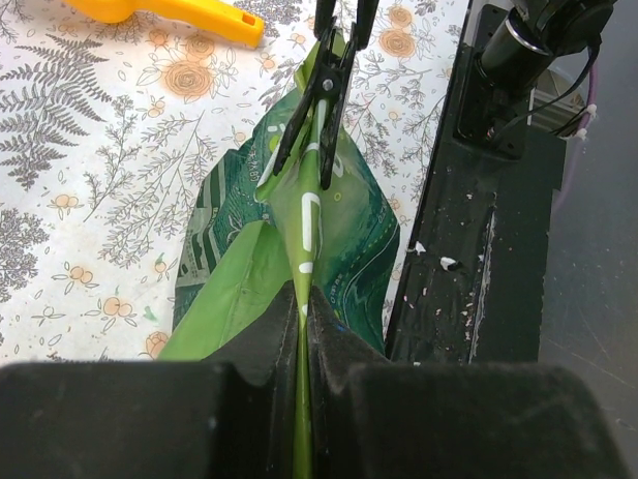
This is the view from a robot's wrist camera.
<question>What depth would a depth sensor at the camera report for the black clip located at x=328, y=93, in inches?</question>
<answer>6.3 inches</answer>
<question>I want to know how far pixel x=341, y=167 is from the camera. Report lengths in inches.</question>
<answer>7.0 inches</answer>
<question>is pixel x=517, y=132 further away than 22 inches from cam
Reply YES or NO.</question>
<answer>NO</answer>
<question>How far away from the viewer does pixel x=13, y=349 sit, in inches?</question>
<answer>10.3 inches</answer>
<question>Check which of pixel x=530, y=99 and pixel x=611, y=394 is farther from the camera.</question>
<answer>pixel x=530, y=99</answer>
